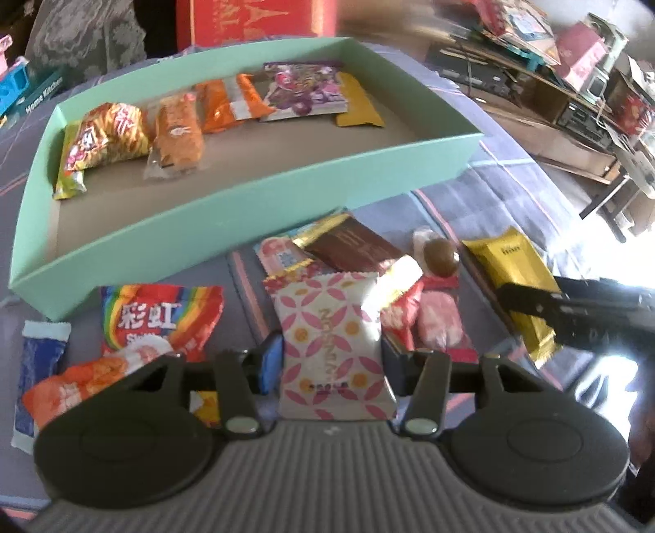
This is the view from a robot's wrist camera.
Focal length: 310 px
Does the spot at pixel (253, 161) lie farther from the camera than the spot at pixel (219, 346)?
Yes
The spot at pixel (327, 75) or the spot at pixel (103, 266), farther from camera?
Probably the spot at pixel (327, 75).
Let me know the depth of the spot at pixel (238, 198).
Approximately 16.4 centimeters.
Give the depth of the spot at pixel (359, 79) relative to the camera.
Looks like 35.1 centimeters.
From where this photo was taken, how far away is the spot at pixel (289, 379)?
Depth: 12.7 centimeters.
